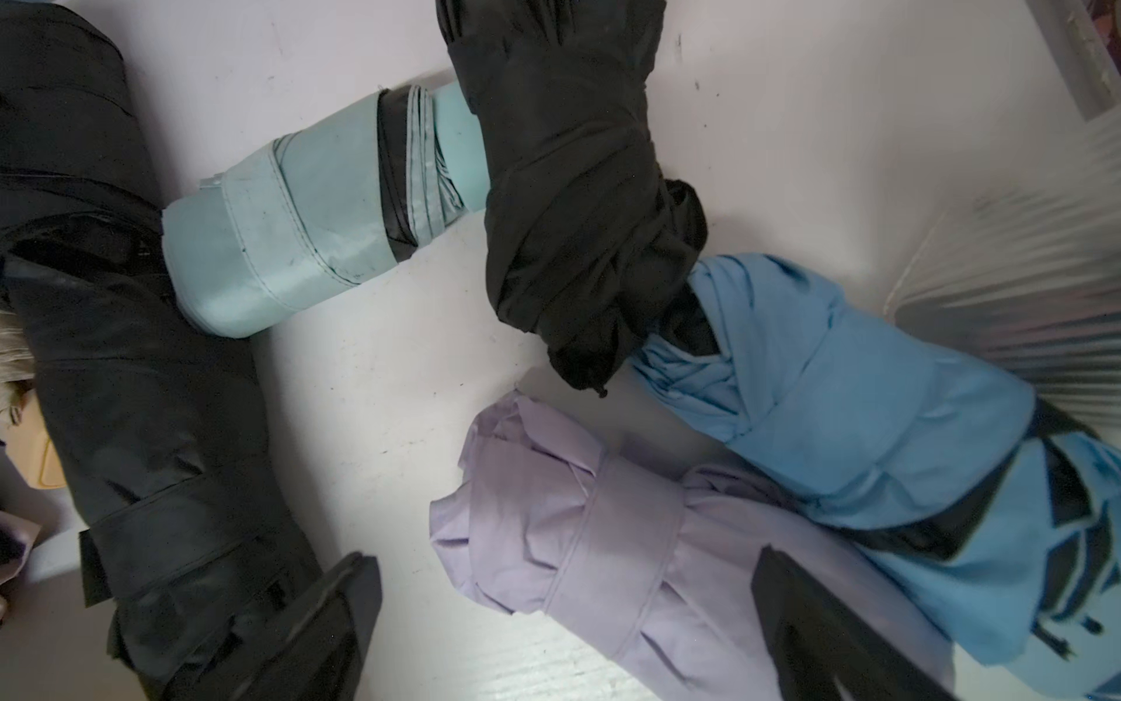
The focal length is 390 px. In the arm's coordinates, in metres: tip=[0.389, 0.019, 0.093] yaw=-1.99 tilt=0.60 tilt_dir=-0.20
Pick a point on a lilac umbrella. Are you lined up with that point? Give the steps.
Lilac umbrella: at (564, 546)
Going straight down, the gripper lands at: (578, 529)
Gap right in the picture ~ -0.004 m
Gap up in the picture ~ -0.005 m
Picture right, in the arm's axes = (cos(yaw), sin(yaw)) = (cos(-1.99), sin(-1.99)) = (-0.407, -0.913)
Picture up, in the arm's axes = (-sin(yaw), cos(yaw)) = (0.913, -0.407)
Move = gap right * picture right + gap up * picture up = -0.004 * (-0.407, -0.913) + (-0.005) * (0.913, -0.407) = (-0.003, 0.006) m
Target = tip + move = (0.389, 0.019) + (-0.003, 0.006) = (0.386, 0.025) m
Distance to move = sqrt((-0.003)**2 + 0.006**2) = 0.007 m
Lined up (within 0.02 m)? 0.007 < 0.02, so yes
